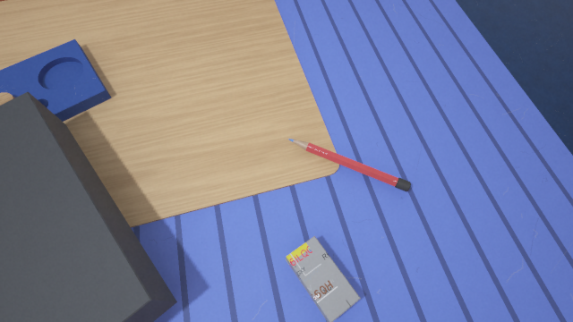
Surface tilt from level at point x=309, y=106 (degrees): 0 degrees
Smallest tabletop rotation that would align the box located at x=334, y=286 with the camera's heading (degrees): 36 degrees
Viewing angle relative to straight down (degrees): 27 degrees
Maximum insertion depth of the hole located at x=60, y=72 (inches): 0.3 inches
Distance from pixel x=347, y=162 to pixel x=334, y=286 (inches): 4.6 inches
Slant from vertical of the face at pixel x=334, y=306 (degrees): 90 degrees
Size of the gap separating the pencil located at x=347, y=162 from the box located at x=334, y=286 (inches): 3.1 inches
